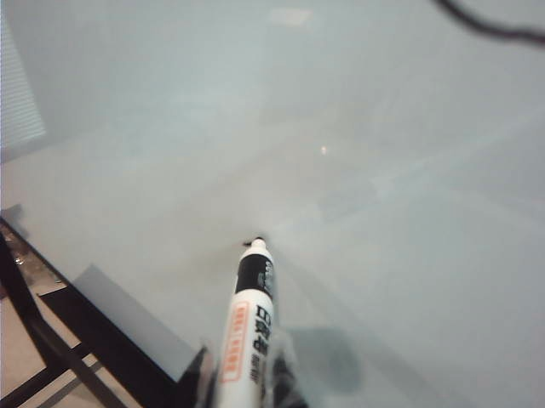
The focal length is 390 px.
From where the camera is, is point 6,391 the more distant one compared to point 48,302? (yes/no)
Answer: yes
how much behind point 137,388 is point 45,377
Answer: 25.9 inches
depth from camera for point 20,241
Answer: 21.7 inches
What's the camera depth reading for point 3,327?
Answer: 46.6 inches
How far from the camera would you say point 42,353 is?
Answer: 41.8 inches
